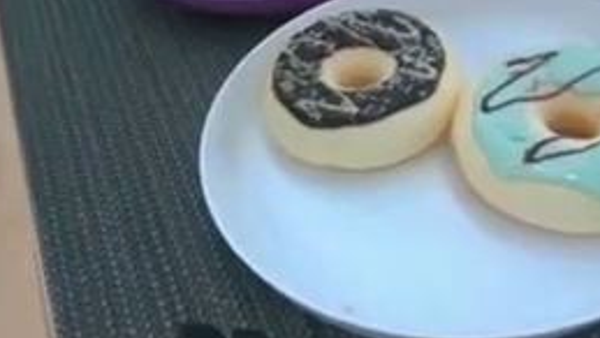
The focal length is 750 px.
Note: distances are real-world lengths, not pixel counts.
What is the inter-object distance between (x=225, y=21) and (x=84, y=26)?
0.088 meters

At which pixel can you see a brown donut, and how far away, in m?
(355, 79), 0.328 m

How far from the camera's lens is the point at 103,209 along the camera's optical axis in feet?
1.100

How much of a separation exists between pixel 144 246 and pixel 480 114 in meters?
0.144

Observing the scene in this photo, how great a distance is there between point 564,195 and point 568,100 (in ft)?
0.147

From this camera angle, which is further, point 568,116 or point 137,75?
point 137,75

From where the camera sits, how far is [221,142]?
1.083ft

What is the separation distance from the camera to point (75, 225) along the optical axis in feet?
1.085

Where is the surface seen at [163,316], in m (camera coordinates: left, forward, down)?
(0.055, 0.293, 0.059)

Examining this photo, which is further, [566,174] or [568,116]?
[568,116]

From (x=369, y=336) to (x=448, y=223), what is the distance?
0.217 ft

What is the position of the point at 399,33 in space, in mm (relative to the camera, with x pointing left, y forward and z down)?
(-40, 340, -57)

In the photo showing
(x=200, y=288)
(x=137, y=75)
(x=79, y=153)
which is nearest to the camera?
(x=200, y=288)

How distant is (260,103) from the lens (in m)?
0.345

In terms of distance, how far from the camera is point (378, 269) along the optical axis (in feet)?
0.958

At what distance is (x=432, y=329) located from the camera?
0.869ft

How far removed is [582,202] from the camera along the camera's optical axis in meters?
0.278

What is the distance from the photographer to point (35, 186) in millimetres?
351
